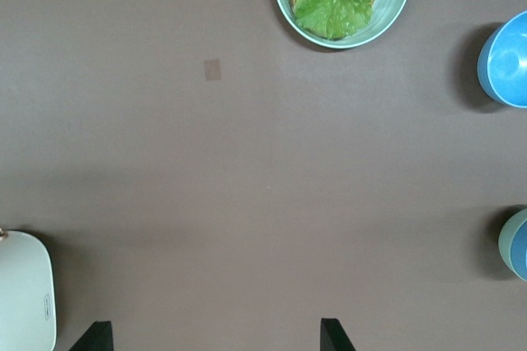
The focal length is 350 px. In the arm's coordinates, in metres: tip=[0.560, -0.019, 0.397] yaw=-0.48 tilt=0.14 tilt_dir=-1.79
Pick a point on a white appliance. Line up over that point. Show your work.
White appliance: at (1, 293)
Where the gripper would land: (224, 176)
Offset right in the picture ≈ -0.294 m
Offset up in the picture ≈ -0.124 m
Picture right, in the arm's axes = (cos(yaw), sin(yaw)) = (cos(-0.48), sin(-0.48)) = (0.887, -0.462)
Picture up, in the arm's axes = (-sin(yaw), cos(yaw)) = (0.462, 0.887)
Move = offset right × picture right + offset up × picture up = -0.294 × (0.887, -0.462) + (-0.124) × (0.462, 0.887) = (-0.318, 0.026) m
Goal = tip + move = (0.560, -0.019) + (-0.318, 0.026) = (0.242, 0.007) m
Length of the move = √((-0.318)² + 0.026²) = 0.319 m
Lined up to begin with (within 0.02 m)? 0.319 ≥ 0.02, so no
